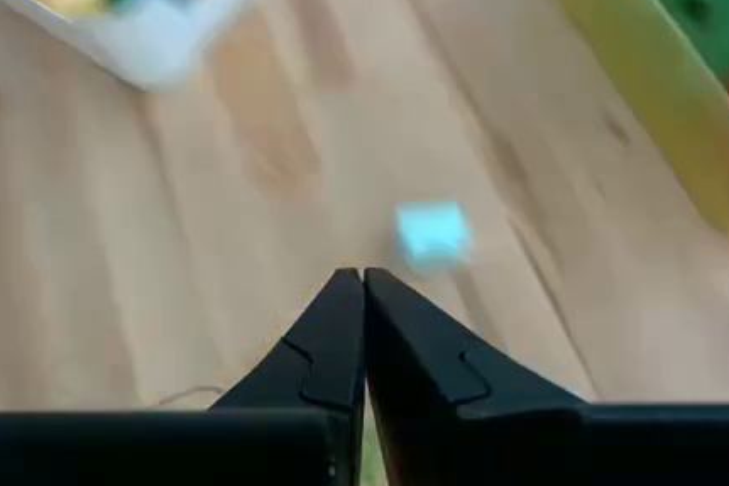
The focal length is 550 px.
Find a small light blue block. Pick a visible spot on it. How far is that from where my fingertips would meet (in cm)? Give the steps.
Where the fingertips would meet: pixel (371, 298), depth ≈ 10.9 cm
Small light blue block: pixel (432, 224), depth ≈ 27.9 cm
Ahead = object depth - fingertip depth = 27.9 - 10.9 = 17.0 cm
Right of the fingertips ≈ 4.7 cm
Down from the fingertips ≈ -0.9 cm
Straight-line distance = sqrt(ahead^2 + right^2 + down^2) = sqrt(17.0^2 + 4.7^2 + (-0.9)^2) = 17.7 cm
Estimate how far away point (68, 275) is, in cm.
31.4
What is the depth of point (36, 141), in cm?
34.5
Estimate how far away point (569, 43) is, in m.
0.347
